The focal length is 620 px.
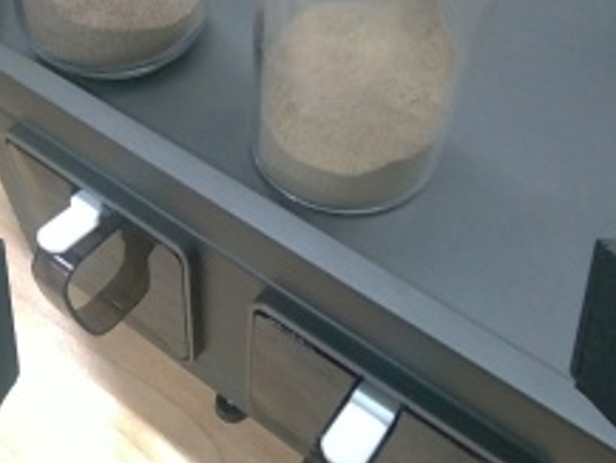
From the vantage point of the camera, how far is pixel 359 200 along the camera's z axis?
0.563 ft

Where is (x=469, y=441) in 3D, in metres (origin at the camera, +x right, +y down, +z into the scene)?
(0.036, 0.048, 0.145)

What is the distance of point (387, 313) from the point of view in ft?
0.457

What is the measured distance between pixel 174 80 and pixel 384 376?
11.4 cm

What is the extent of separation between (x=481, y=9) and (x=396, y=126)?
32 mm

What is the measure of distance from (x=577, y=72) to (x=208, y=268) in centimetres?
14.2

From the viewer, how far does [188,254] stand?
172 millimetres

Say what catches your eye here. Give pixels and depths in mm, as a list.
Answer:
- dark grey angular rack (546,166): 192 mm

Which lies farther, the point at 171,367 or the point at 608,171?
the point at 171,367

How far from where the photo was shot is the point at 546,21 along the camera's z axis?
0.766 ft

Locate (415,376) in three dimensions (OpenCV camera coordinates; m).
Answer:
(0.025, 0.034, 0.149)

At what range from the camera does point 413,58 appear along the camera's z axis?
0.456 feet

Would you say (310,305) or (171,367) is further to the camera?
(171,367)

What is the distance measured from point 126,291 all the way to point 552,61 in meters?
0.167

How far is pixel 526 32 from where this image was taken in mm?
228

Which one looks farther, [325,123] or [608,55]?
[608,55]

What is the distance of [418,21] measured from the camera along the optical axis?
0.432 feet

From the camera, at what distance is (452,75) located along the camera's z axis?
15.0 centimetres
